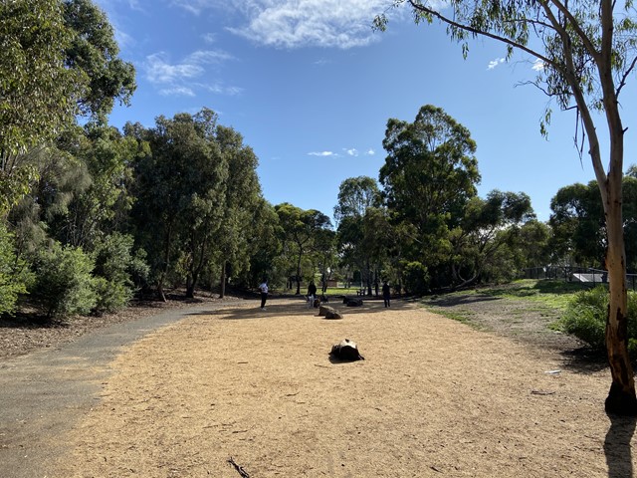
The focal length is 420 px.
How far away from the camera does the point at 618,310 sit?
16.9ft

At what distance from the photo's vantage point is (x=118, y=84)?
1939 cm

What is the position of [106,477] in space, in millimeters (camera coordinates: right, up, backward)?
(-1885, -2115, -3699)

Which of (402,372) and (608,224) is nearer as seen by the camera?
(608,224)

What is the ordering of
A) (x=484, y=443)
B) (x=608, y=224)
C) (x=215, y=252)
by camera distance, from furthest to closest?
(x=215, y=252) → (x=608, y=224) → (x=484, y=443)

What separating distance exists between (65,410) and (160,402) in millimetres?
1187

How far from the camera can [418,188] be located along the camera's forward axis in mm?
36375

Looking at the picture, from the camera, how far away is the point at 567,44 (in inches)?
232

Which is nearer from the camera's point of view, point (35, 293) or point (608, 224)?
point (608, 224)

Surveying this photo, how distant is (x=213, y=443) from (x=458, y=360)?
587 cm

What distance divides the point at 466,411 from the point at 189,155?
79.5ft

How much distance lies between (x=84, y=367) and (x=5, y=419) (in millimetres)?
3088

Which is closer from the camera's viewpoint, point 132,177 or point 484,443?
point 484,443

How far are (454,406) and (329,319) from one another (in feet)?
41.2

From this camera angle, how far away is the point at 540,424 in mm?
4902

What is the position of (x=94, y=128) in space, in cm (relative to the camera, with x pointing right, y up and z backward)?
(-1003, 492, -1864)

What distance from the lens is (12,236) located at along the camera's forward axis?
12391 millimetres

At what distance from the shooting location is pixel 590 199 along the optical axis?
34625 millimetres

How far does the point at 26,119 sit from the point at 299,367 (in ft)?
22.0

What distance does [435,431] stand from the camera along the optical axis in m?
4.76

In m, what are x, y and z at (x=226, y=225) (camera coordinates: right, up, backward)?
(-6.85, 1.00, -31.05)

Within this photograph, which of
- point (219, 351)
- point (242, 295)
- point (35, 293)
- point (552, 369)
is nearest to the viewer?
point (552, 369)

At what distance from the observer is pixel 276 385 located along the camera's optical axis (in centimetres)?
688
